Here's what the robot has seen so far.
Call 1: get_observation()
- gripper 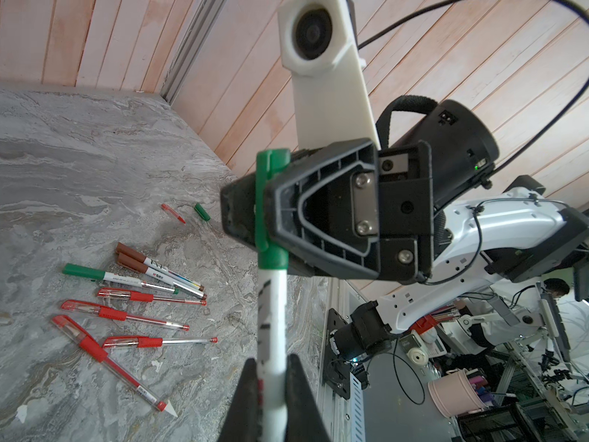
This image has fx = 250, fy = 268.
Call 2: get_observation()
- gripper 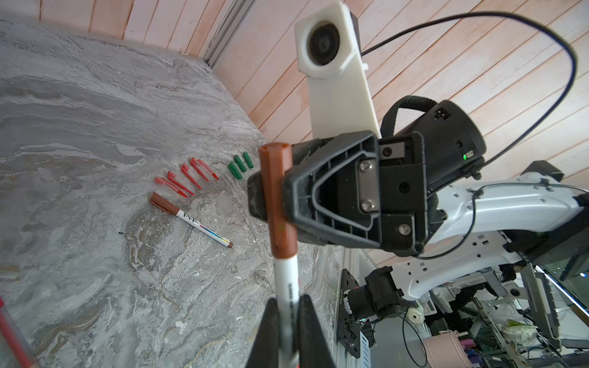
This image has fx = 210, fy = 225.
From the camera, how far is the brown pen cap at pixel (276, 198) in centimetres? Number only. 7.5
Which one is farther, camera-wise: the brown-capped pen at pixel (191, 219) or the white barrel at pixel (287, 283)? brown-capped pen
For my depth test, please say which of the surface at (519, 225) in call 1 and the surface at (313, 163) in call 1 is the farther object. surface at (519, 225) in call 1
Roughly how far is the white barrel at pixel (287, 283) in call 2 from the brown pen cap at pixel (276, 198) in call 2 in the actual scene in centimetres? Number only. 3.2
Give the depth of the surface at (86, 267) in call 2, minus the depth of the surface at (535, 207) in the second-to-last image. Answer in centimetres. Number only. -15.9
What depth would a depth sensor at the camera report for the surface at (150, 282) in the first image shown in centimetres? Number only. 33.2
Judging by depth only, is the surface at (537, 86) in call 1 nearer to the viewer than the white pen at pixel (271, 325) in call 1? No
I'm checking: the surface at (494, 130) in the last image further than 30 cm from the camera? Yes
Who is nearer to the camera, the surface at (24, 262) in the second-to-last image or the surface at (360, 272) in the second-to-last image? surface at (360, 272) in the second-to-last image
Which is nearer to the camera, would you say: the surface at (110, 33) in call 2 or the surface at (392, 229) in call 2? surface at (392, 229) in call 2
